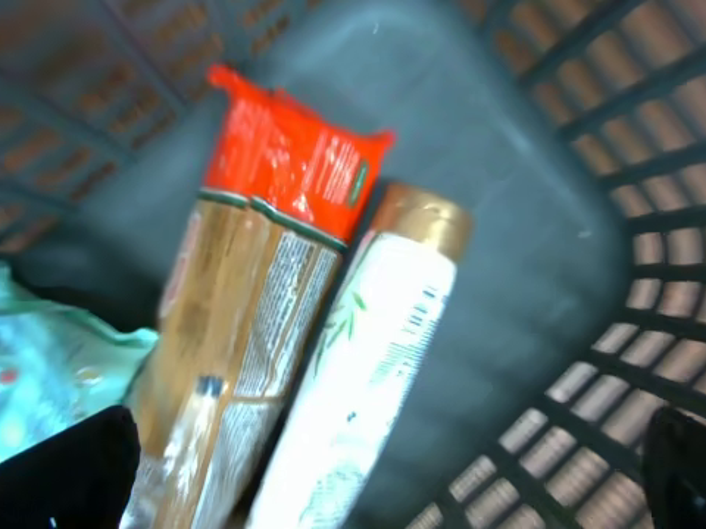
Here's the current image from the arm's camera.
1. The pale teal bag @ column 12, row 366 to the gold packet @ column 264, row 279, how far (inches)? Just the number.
4.6
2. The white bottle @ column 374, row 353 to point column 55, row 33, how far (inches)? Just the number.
6.3
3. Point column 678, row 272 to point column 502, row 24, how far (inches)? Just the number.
6.0
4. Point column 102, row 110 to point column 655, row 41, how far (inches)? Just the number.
8.5
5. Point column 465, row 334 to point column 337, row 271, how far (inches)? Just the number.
3.2
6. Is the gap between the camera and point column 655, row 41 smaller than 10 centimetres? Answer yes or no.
No.
